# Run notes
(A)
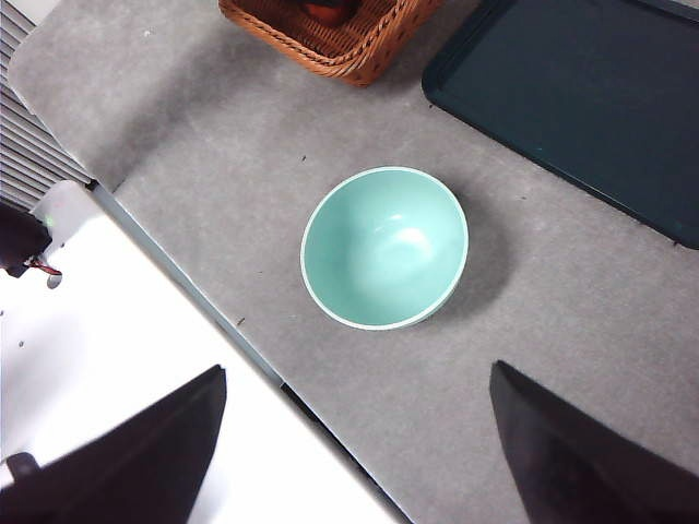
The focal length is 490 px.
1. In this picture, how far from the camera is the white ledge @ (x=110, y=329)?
453 millimeters
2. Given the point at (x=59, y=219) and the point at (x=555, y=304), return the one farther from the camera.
the point at (x=59, y=219)
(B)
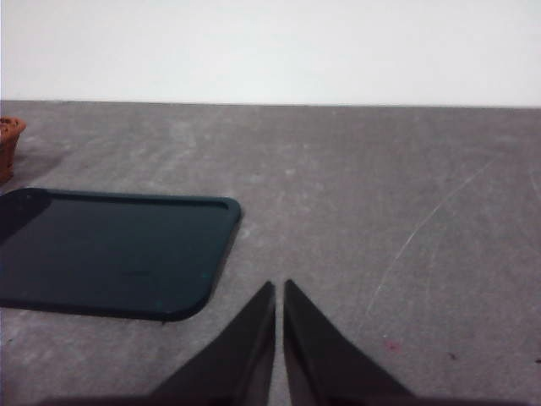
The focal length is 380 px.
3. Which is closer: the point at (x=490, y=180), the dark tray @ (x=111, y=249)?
the dark tray @ (x=111, y=249)
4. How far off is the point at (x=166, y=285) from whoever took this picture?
302 millimeters
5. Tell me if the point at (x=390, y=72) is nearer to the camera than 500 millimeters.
no
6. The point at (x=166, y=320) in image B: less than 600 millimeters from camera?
yes
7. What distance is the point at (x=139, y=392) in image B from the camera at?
229 millimeters
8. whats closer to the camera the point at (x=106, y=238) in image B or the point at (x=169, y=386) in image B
the point at (x=169, y=386) in image B
